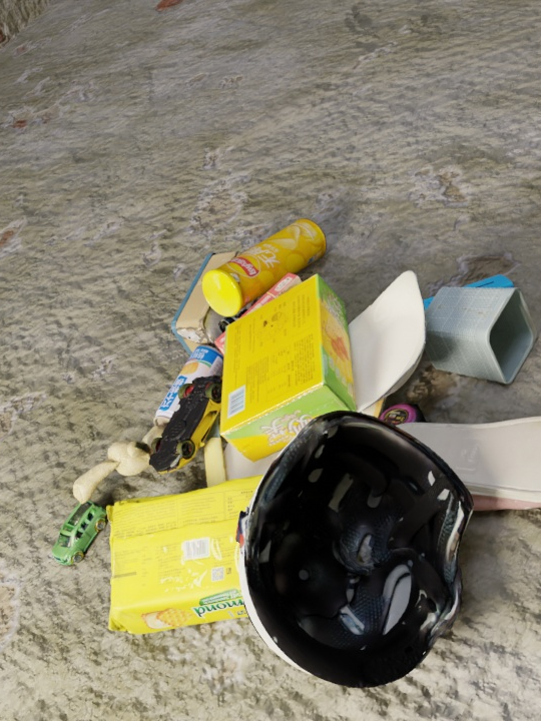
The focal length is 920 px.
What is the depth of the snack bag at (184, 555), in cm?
104.9
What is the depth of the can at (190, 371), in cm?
129.9
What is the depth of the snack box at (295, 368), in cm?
116.6
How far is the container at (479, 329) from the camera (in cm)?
112.4
